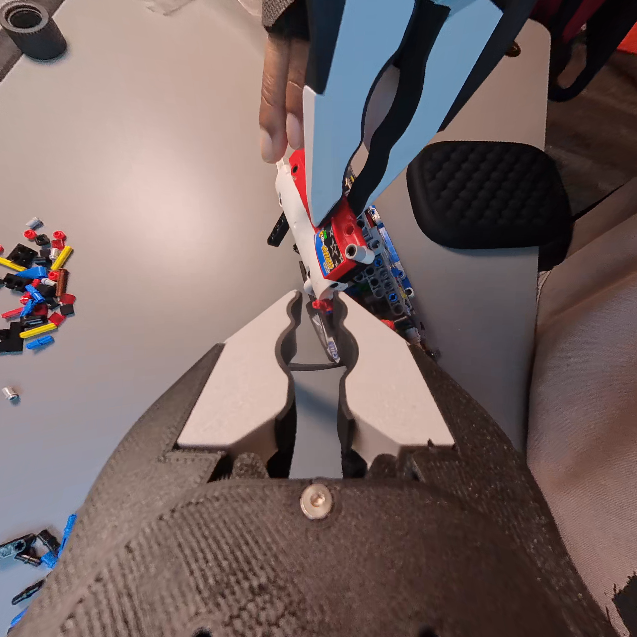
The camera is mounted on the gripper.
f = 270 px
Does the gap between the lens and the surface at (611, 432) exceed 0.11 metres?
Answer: yep
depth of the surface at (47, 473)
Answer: 0.194 metres
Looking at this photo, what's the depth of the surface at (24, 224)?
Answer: 0.232 metres
